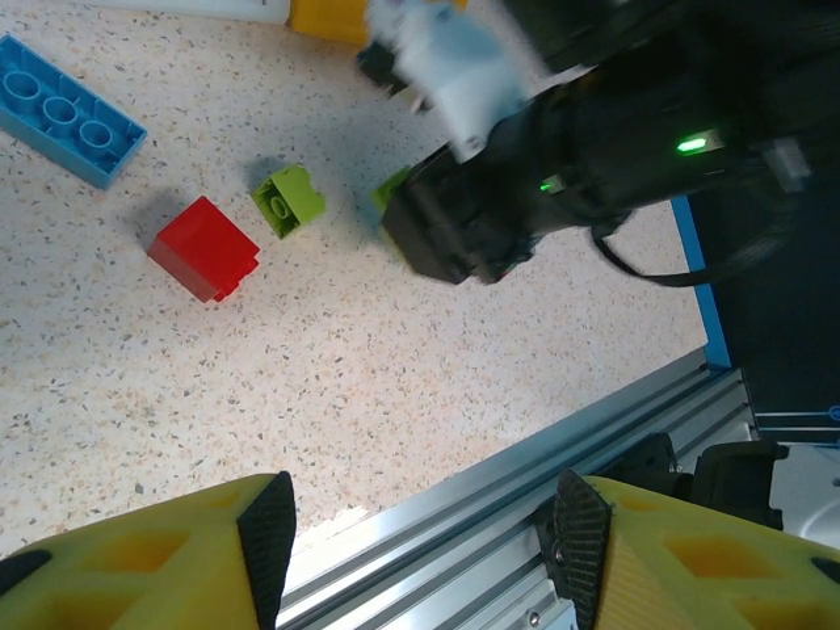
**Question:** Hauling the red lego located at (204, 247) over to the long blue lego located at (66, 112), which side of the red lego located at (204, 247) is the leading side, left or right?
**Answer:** Left.

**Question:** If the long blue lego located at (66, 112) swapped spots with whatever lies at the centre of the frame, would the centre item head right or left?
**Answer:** Left.

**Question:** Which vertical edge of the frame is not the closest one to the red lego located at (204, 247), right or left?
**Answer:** Right.

